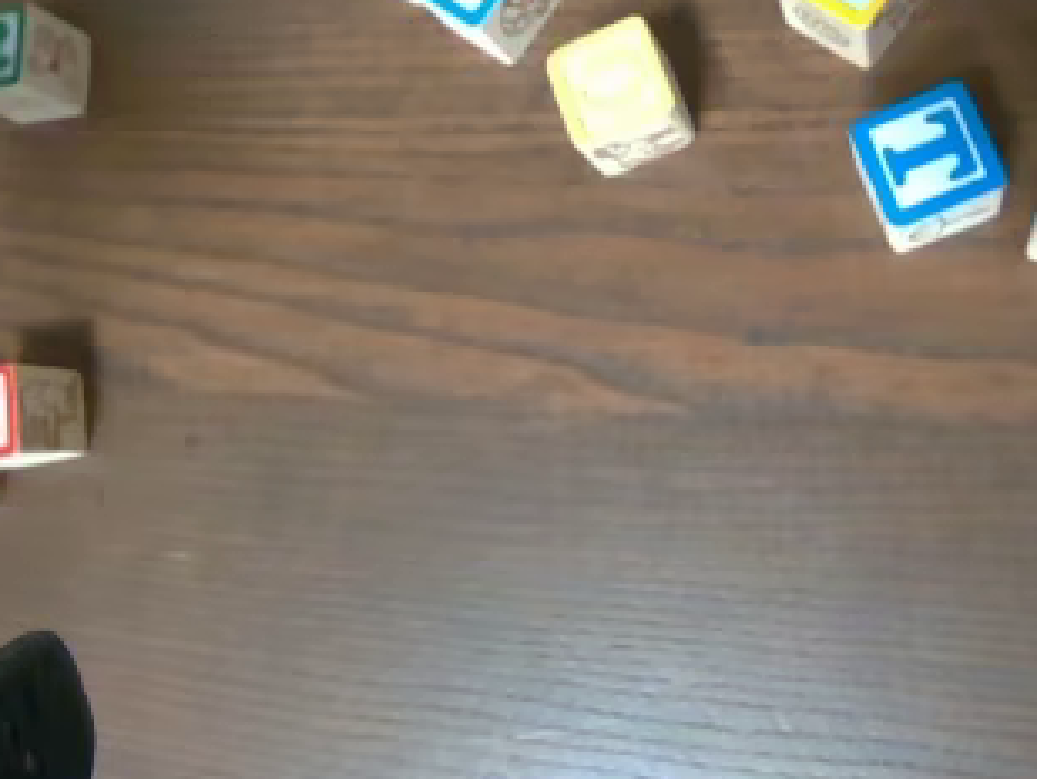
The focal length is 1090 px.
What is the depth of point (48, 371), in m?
0.35
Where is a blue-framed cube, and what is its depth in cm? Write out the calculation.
Location: (924, 142)
Edges: (871, 192), (992, 141)
Span in the image = √((992 − 871)² + (192 − 141)²) = 131 px
Actual span ≈ 3.1 cm
Depth = focal length × actual span / span in the image = 1090 × 3.1 / 131 = 25.8 cm
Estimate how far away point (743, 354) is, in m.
0.30
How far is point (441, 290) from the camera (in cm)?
33.2
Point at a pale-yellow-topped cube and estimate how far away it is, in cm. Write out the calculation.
Location: (619, 92)
Edges: (592, 33), (646, 163)
Span in the image = √((646 − 592)² + (163 − 33)²) = 141 px
Actual span ≈ 3.9 cm
Depth = focal length × actual span / span in the image = 1090 × 3.9 / 141 = 30.1 cm
